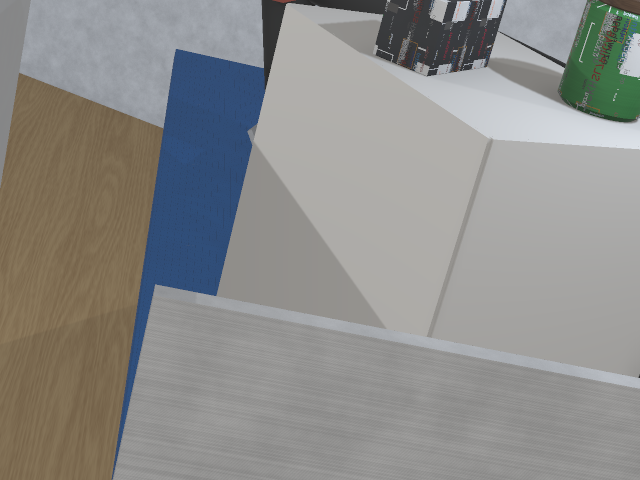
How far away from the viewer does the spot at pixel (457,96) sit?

1.23 metres

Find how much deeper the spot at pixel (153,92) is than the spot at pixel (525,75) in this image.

3.89 metres

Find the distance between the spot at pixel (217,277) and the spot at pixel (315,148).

0.57 metres

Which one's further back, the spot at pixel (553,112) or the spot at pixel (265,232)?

The spot at pixel (265,232)

